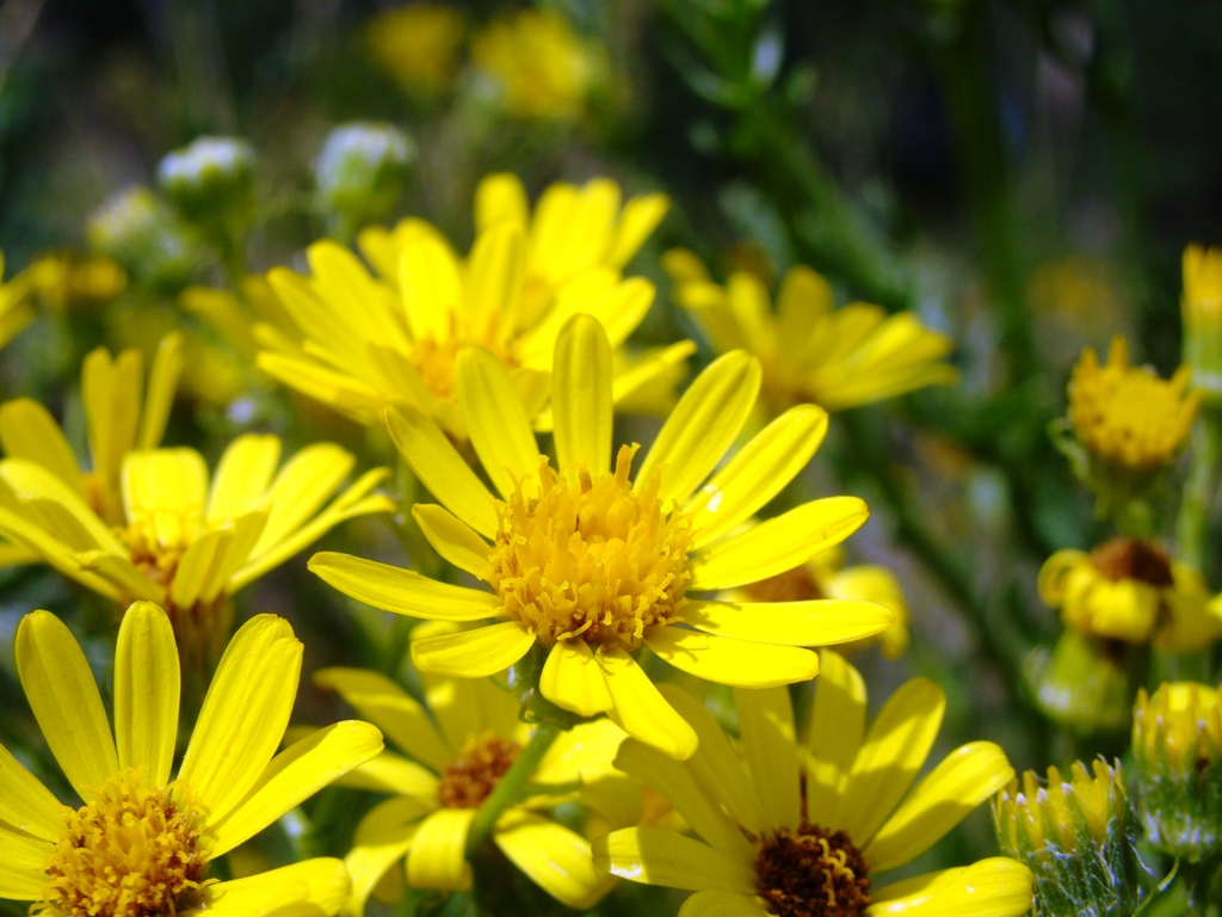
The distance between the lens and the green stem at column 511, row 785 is 0.075 meters.
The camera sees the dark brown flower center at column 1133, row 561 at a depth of 0.090 meters.
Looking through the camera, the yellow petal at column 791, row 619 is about 0.076 meters away.
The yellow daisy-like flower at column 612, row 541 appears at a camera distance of 0.078 meters.
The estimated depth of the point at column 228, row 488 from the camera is 0.091 meters.
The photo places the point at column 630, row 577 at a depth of 0.078 meters.
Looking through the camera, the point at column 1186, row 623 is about 0.089 meters away.
